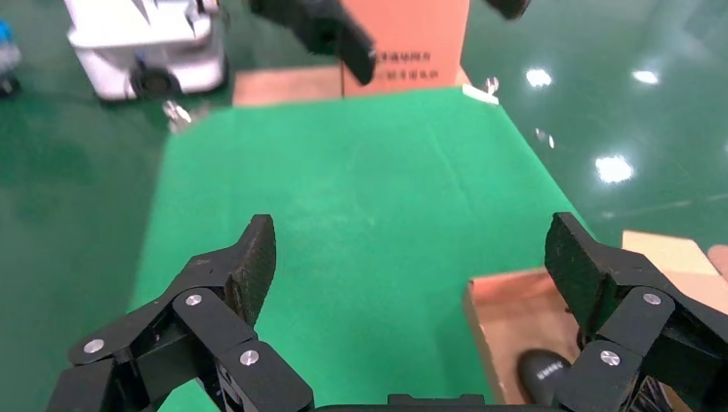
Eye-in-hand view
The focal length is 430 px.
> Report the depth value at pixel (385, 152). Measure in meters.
0.655 m
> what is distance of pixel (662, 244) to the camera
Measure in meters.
0.520 m
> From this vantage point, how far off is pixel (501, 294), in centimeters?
46.5 cm
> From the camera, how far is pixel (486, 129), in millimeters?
694 mm
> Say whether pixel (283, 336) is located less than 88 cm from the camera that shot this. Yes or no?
Yes
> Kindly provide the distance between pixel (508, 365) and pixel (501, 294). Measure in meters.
0.075 m
